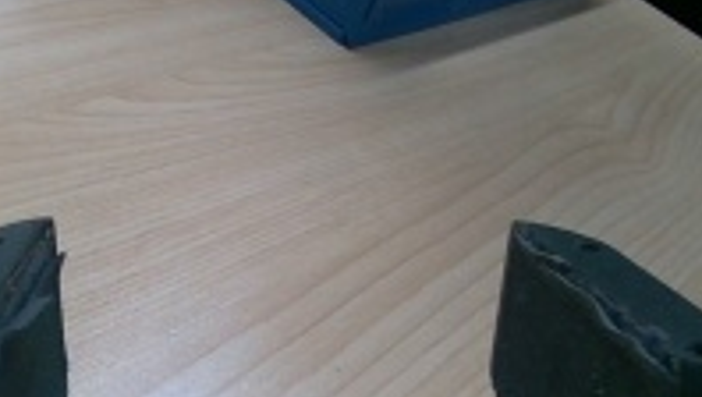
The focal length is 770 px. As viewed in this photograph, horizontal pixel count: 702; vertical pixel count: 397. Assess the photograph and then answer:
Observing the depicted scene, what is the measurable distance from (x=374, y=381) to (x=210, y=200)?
0.080 metres

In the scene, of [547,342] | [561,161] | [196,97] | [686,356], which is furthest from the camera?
[561,161]

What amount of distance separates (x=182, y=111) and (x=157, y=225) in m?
0.061

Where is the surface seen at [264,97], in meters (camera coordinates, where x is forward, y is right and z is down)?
(0.309, -0.035, -0.040)

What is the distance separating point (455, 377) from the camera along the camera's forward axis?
0.780 ft

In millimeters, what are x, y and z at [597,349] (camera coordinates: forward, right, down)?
(86, 26, 16)

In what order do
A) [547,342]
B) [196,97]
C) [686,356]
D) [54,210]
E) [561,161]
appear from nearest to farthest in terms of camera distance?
[686,356]
[547,342]
[54,210]
[196,97]
[561,161]

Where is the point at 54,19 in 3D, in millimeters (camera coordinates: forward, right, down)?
(293, -115, -70)

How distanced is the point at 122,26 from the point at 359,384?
176 millimetres

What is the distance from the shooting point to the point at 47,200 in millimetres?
225

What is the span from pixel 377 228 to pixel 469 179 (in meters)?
0.062

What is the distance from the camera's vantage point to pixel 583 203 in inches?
13.40

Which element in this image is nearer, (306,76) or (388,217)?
(388,217)

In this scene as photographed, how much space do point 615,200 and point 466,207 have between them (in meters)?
0.082

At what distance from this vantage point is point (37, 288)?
0.298ft

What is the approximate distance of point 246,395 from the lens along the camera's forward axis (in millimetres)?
202

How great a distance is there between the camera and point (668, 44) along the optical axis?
1.674 ft

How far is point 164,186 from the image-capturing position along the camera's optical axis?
249 mm

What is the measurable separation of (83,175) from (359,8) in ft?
0.529

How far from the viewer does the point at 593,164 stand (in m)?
0.367

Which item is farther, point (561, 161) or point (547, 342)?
point (561, 161)

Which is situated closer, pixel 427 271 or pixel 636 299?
pixel 636 299

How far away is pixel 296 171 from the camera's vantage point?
0.922 feet
